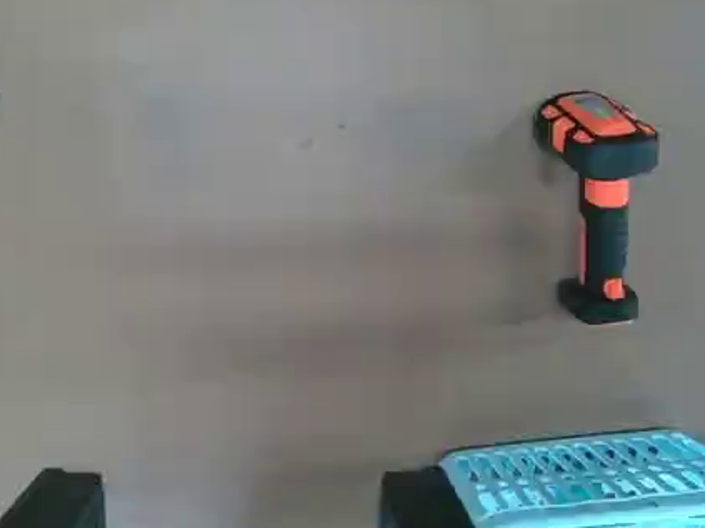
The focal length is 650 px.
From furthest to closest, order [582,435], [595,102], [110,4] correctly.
[582,435]
[595,102]
[110,4]

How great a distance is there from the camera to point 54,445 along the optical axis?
606mm

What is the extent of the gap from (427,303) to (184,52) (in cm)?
31.7

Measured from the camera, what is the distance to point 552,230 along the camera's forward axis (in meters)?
0.618

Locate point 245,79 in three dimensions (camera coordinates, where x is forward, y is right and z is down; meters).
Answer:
(0.562, -0.094, -0.162)

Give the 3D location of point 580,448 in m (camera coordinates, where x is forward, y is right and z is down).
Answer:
(0.629, 0.214, 0.176)

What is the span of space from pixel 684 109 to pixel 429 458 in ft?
1.316

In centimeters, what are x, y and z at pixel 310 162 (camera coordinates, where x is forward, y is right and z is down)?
(58.2, -3.9, -9.1)

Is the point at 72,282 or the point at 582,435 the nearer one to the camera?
the point at 72,282

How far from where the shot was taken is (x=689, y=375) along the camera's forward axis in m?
0.661

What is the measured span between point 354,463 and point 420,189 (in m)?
0.278

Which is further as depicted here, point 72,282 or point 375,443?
point 375,443

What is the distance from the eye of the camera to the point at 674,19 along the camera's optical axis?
593 mm

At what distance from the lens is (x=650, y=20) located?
1.939 feet

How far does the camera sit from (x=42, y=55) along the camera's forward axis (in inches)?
21.23

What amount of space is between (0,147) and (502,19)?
1.498 feet

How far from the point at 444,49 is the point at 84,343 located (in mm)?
426

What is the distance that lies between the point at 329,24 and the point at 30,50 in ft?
0.855

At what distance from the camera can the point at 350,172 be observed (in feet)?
1.927

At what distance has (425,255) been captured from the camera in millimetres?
609

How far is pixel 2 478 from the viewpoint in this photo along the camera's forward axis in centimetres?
60.7

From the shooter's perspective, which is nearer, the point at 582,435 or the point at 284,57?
the point at 284,57

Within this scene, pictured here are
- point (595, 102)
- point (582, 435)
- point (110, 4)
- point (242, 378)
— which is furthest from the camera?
point (582, 435)
